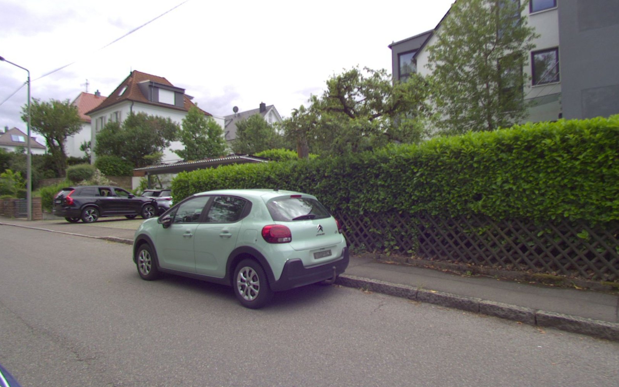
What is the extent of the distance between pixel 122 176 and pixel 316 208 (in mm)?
27554

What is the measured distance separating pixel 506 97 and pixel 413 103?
5595mm

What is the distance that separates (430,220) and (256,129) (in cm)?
3740

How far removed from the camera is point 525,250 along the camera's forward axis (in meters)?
6.11

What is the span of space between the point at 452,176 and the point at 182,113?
36.6m

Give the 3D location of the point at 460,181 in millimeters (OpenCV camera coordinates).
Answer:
(2535, -205, 6453)

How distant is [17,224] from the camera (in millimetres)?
19829

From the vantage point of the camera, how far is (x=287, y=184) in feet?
29.7

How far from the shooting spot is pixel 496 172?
6.12 meters

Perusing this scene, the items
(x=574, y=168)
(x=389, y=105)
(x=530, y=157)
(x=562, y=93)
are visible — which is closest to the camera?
(x=574, y=168)

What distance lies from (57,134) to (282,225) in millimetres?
38527

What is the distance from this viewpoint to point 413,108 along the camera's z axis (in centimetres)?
898

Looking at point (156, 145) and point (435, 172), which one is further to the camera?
point (156, 145)

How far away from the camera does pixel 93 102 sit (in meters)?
47.9

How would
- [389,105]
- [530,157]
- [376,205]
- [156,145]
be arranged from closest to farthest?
1. [530,157]
2. [376,205]
3. [389,105]
4. [156,145]

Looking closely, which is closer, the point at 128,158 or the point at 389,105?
the point at 389,105

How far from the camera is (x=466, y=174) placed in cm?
646

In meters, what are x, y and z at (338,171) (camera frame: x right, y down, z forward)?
(0.61, -0.46, 8.15)

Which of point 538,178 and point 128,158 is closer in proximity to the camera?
point 538,178

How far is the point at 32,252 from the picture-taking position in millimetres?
9783

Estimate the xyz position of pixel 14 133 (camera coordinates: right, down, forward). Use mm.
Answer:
(-53197, -10502, 68270)

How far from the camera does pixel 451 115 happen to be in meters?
14.3

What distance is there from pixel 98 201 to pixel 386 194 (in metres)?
15.8
